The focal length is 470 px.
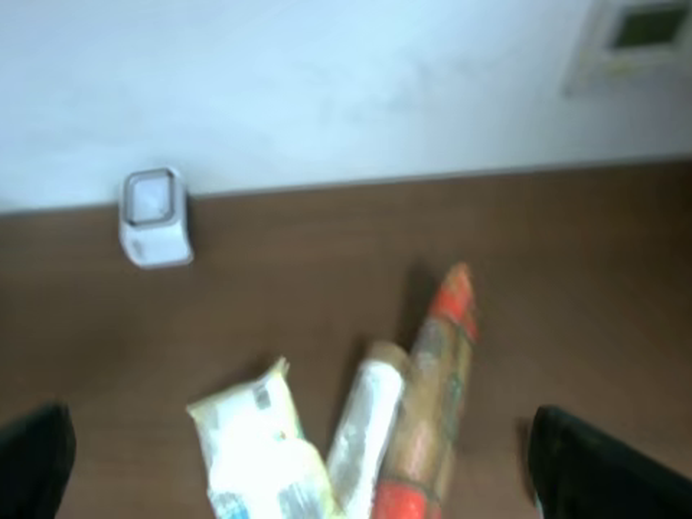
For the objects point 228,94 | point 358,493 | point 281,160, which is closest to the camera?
point 358,493

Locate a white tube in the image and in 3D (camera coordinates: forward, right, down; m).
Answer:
(368, 424), at (0.483, 0.022, 0.169)

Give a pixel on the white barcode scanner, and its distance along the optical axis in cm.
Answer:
(153, 216), 65.0 cm

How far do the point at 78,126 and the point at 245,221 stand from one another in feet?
0.907

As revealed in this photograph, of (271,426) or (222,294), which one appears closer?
(271,426)

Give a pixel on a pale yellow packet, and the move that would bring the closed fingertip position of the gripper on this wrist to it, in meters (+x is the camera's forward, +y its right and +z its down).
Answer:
(260, 454), offset (0.360, -0.075, 0.158)

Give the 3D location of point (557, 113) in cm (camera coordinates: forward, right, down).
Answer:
(67.5, 29.0, -20.3)

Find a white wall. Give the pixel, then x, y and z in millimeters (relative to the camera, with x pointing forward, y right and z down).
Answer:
[303,87], at (614, -57, -228)

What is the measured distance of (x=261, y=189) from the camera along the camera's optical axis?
29.84 inches

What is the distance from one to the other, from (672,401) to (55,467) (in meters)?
0.622

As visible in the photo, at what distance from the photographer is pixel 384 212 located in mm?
722

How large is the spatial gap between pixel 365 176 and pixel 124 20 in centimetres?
39.5

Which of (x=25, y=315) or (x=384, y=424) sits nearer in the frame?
(x=384, y=424)

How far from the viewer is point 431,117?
2.183ft

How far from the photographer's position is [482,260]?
26.11 inches

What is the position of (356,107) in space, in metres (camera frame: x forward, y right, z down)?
(0.644, 0.013, -0.208)

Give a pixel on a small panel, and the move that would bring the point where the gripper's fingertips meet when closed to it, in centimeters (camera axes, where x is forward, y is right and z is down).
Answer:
[649,29], offset (48.9, 36.5, -30.5)

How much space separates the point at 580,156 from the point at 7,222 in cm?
93.4

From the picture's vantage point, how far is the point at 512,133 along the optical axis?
697mm

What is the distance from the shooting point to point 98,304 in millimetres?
634

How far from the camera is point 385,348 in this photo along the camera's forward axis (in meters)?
0.531

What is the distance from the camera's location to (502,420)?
1.739 feet
